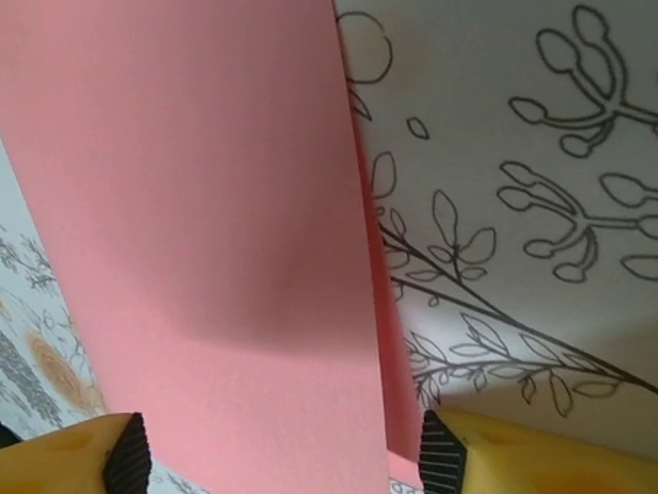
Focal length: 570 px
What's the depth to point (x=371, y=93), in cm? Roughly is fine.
7
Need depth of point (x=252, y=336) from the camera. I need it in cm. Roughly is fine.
11
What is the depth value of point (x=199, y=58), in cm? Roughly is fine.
8
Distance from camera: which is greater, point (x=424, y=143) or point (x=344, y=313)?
point (x=344, y=313)
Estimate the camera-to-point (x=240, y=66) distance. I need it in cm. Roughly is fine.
8
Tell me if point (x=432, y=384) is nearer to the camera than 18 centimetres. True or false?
True.
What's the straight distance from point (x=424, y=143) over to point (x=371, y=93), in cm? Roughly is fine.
1
